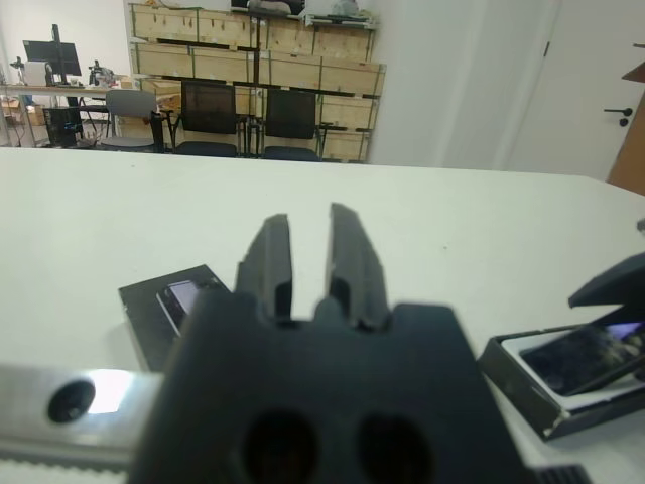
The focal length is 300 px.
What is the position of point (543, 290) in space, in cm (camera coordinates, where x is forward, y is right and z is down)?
(28.4, 22.7, 4.5)

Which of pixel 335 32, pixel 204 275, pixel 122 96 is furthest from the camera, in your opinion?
pixel 335 32

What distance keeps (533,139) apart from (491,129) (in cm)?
29.2

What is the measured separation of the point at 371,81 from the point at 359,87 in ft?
0.374

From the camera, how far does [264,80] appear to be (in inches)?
96.25

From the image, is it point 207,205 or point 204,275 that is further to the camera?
point 207,205

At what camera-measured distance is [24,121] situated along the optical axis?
271.2 centimetres

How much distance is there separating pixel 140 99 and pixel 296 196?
2.030 m

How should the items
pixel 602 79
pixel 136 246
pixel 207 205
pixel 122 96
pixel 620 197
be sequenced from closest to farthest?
1. pixel 136 246
2. pixel 207 205
3. pixel 620 197
4. pixel 602 79
5. pixel 122 96

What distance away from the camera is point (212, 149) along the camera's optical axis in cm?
198.0

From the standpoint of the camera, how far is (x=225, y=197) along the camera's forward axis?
43.7 centimetres

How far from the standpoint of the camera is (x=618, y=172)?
55.09 inches

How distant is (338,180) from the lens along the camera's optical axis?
21.92 inches

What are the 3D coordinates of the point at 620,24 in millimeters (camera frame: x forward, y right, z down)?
(1344, 1545, -1084)

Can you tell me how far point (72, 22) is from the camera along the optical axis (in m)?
2.785

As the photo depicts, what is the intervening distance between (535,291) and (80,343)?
375 millimetres

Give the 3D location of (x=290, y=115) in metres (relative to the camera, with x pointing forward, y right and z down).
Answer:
(2.296, -0.131, -0.994)

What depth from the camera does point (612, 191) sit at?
0.656 metres

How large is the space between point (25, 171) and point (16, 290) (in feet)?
1.146

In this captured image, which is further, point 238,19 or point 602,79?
point 238,19

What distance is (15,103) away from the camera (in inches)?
104.33

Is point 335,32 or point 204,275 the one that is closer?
point 204,275

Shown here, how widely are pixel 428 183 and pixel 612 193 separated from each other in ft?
1.437
